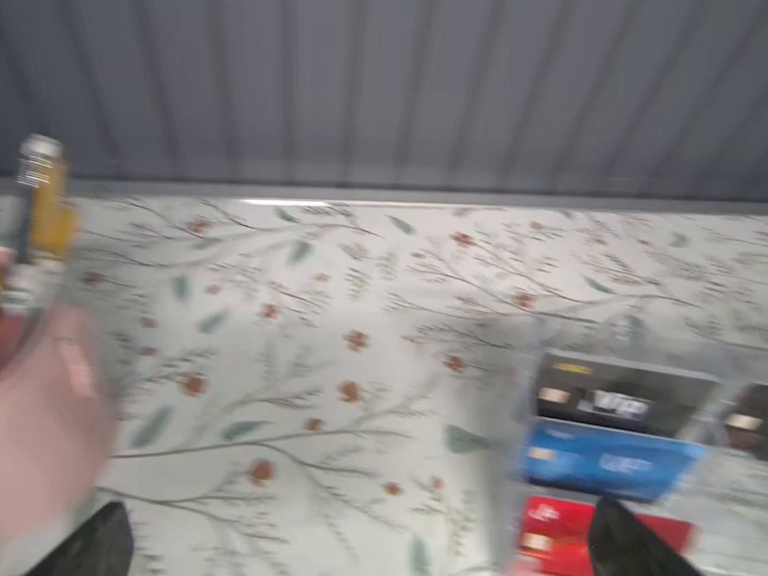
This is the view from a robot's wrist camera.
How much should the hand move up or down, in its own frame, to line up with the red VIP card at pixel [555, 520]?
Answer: 0.132 metres down.
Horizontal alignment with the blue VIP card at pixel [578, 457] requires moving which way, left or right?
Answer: Right.
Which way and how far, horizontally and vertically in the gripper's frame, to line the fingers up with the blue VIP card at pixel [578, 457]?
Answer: 0.117 metres to the right; 0.109 metres down.
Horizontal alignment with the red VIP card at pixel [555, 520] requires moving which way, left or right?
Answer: Right.
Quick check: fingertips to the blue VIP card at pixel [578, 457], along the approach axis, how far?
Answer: 0.112 metres.
